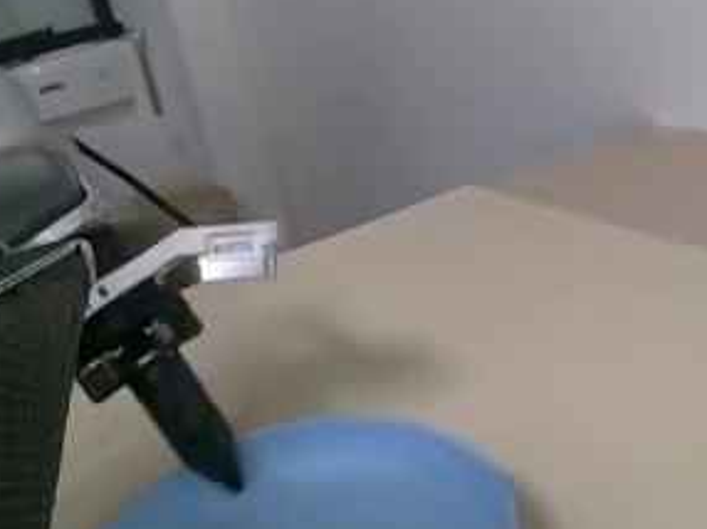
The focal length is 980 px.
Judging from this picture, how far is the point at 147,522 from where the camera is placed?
1.414 feet

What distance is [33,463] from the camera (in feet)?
0.276

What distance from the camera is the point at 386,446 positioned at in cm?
45.7

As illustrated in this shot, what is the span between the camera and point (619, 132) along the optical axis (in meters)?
0.926

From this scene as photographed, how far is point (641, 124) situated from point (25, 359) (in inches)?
34.73

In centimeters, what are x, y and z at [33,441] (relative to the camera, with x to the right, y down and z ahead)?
(-2.7, 1.5, 8.4)

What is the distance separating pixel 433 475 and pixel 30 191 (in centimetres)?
22.4

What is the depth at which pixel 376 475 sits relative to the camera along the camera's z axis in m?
0.451

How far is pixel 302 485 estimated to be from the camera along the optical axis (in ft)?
1.509

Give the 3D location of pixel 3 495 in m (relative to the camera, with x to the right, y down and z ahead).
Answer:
(-0.028, 0.018, 0.078)

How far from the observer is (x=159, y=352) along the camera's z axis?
429mm

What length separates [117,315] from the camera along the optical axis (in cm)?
42.2

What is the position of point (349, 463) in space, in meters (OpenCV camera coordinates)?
(-0.001, 0.093, 0.461)

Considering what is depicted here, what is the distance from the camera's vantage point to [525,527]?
0.410 meters
